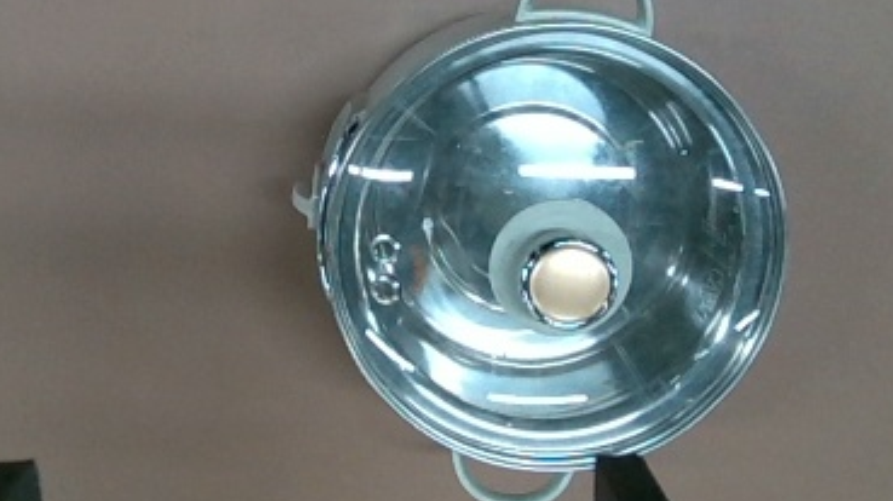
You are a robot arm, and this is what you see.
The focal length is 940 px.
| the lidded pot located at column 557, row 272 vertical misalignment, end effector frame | 1.5 in down |
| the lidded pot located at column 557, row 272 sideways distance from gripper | 3.8 in right |
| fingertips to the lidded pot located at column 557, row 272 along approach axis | 10.6 in |
